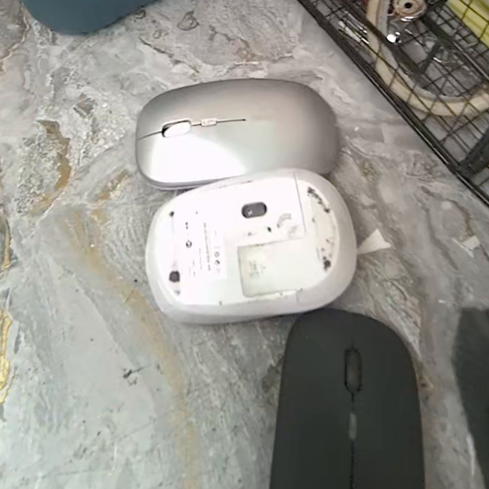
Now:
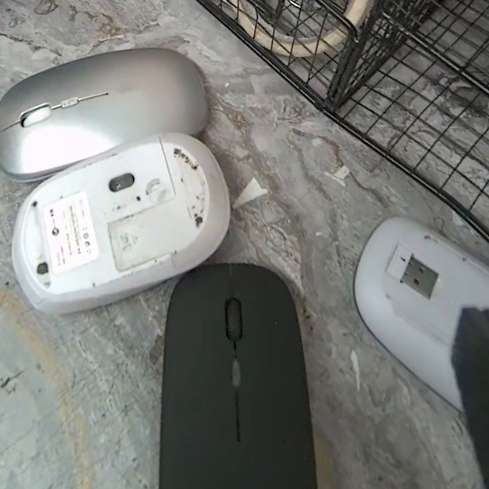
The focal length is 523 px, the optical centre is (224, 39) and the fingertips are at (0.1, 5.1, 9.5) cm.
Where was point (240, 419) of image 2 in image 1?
[354, 473]
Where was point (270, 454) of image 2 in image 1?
out of view
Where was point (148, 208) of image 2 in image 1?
[277, 241]
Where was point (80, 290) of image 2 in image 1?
[207, 305]
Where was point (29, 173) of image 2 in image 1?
[166, 182]
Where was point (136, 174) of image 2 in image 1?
[269, 205]
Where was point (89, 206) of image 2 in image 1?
[221, 226]
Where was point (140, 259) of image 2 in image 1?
[266, 288]
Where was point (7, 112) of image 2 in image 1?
[149, 120]
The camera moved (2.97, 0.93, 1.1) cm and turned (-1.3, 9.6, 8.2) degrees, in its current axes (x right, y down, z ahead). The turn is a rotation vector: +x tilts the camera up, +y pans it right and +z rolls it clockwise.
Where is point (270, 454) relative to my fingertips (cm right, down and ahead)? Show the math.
Match in image 1: out of view, so can't triangulate
Depth by eye ≈ 19.4 cm
Right of the camera ≈ 1.8 cm
Down from the camera ≈ 14.4 cm
From the fingertips = (right, down, depth) − fingertips = (1.8, 14.4, 19.4) − (0.1, 5.1, 9.5) = (1.7, 9.3, 9.9) cm
Between the fingers? no
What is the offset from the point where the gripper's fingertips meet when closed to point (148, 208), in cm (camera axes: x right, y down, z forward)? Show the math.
Match in image 1: (277, 241)
Lens distortion: small
Corrected for the turn = (277, 241) rotated by (1.3, -9.6, -8.2) degrees = (216, 223)
Parallax in x = 216 − 148 = 68 px
Pixels from centre = 216 − 224 = -8 px
Depth = (focal length × move right − pixels from centre × move ahead) / parallax = (523 × 2.97 − (-8) × 1.1) / 68 = (1553.31 − (-8.8)) / 68 = 1562.11 / 68 = 23.0 cm
Right of the camera ≈ -3.3 cm
Down from the camera ≈ 6.9 cm
From the fingertips = (right, down, depth) − fingertips = (-3.3, 6.9, 23.0) − (0.1, 5.1, 9.5) = (-3.4, 1.8, 13.5) cm
Between the fingers? no
